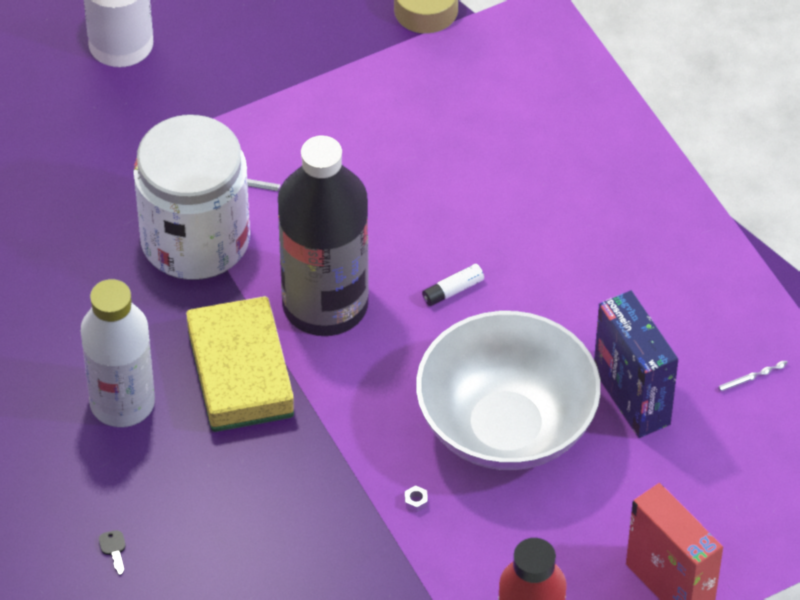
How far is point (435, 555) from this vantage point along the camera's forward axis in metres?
2.563

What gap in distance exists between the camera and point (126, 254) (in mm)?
2731

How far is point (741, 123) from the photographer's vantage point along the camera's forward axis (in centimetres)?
369.1

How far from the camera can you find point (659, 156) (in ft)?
9.157

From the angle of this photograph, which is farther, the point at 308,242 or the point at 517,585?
the point at 308,242

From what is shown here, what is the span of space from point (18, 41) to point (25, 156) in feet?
0.409

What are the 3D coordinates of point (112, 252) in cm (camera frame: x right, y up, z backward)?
(-23.1, 3.8, -273.2)

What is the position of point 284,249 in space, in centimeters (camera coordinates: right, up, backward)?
(-8.9, 3.9, -261.9)

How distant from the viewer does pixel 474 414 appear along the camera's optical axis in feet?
8.643

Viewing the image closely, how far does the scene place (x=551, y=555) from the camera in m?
2.408

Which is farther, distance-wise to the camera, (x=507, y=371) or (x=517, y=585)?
(x=507, y=371)

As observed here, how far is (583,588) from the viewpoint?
8.355 ft

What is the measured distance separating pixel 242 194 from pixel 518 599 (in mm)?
436

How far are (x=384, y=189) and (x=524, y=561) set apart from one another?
468 mm

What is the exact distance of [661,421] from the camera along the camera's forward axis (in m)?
2.622

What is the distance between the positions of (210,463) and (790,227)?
115.9 centimetres

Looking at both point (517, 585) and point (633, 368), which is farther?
point (633, 368)
